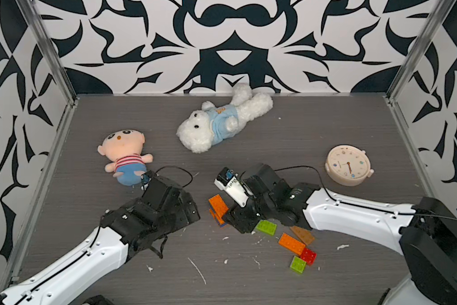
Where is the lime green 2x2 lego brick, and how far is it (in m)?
(298, 265), 0.838 m
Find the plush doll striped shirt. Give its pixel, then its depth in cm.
(125, 147), 98.2 cm
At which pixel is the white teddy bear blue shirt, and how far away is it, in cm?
(202, 128), 102.6 cm
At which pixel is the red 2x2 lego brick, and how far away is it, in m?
(309, 256), 0.851 m
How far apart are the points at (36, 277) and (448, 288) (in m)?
0.551
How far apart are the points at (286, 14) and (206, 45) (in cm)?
26.9
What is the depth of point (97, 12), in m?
1.019
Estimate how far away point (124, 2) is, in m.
1.000
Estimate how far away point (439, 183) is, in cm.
103.2
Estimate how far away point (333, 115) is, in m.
1.236
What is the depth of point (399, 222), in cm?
49.1
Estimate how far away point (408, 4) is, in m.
1.005
